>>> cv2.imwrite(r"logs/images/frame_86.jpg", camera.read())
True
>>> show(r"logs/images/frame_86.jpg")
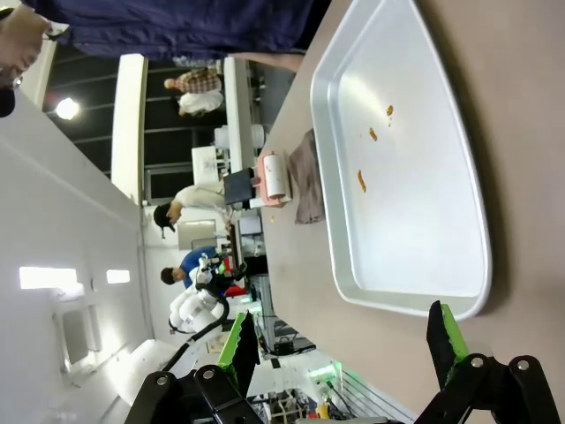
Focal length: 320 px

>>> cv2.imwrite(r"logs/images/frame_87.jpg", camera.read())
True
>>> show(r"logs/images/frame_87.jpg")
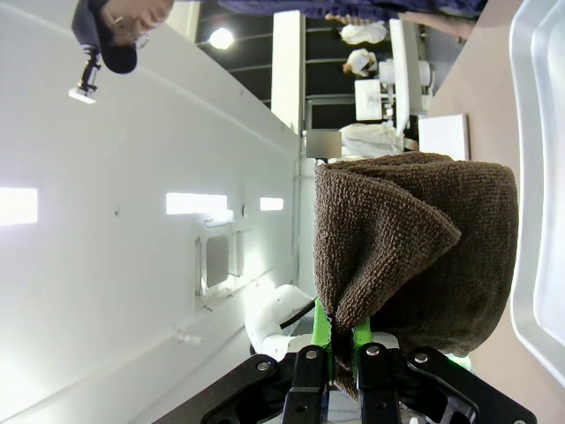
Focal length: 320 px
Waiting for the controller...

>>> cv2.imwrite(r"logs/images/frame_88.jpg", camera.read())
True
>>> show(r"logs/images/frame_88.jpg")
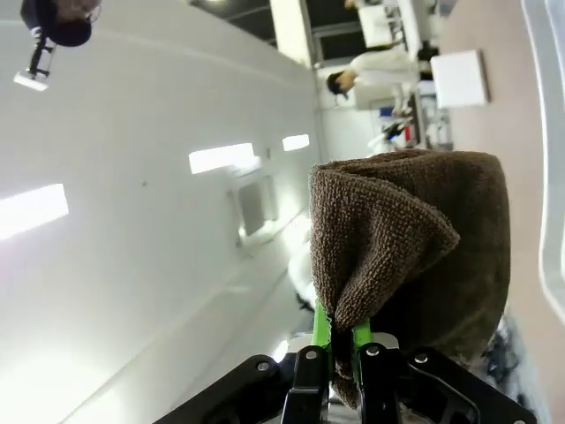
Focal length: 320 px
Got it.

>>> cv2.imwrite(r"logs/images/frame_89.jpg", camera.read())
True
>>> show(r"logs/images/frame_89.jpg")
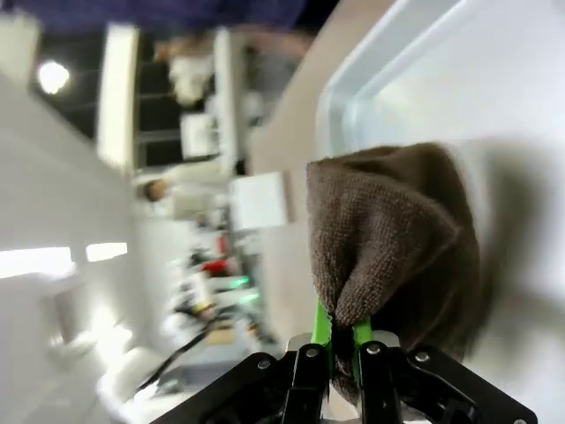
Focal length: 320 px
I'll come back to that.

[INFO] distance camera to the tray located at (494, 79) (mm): 138
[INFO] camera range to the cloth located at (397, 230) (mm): 110
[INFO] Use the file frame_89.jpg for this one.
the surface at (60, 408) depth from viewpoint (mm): 1998
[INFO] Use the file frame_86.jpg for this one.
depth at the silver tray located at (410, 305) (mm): 291
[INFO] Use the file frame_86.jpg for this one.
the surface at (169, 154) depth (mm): 6194
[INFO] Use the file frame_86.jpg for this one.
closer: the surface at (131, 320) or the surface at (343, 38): surface at (343, 38)
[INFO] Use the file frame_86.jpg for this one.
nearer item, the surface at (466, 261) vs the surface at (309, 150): surface at (466, 261)
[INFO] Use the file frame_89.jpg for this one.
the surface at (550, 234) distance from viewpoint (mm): 118
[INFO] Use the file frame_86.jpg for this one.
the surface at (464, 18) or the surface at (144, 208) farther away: surface at (144, 208)
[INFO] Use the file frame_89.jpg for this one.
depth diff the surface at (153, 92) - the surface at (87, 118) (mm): 835
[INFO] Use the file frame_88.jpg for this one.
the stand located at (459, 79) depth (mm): 504
